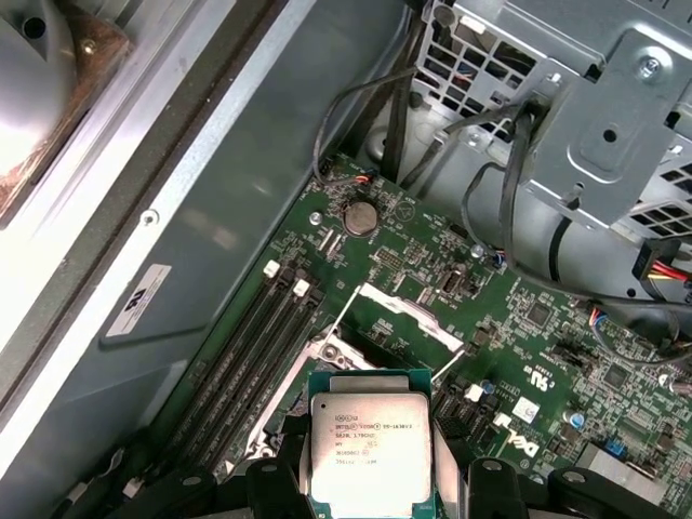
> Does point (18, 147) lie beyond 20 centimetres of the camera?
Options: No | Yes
Yes
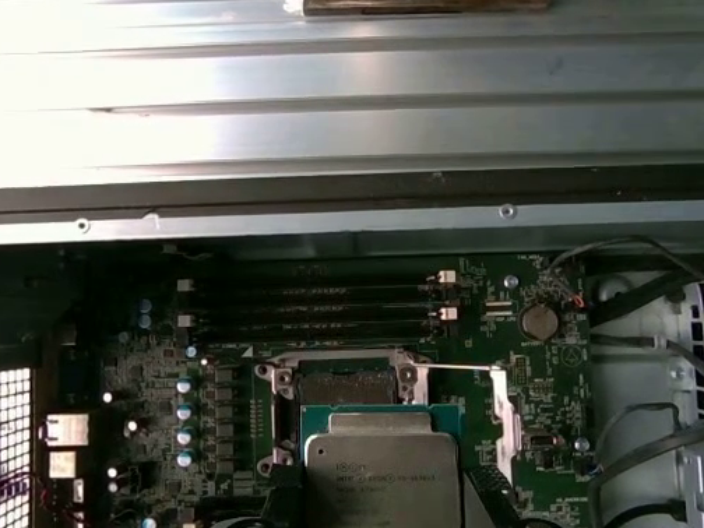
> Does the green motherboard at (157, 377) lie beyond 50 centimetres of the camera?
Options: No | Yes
No
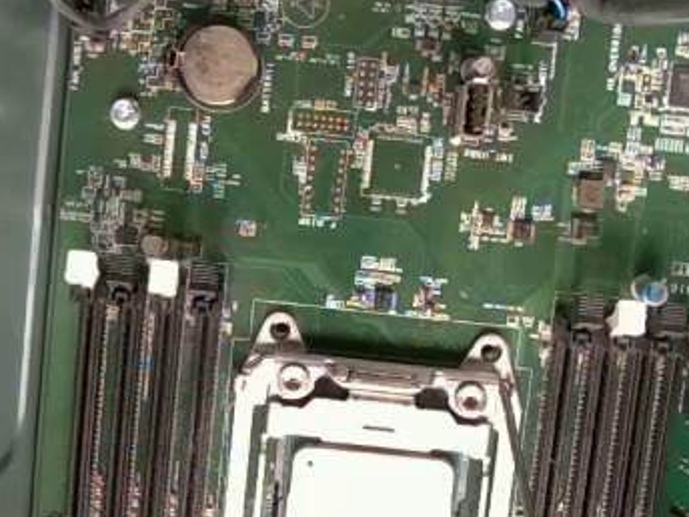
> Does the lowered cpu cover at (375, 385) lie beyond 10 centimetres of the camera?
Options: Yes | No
Yes
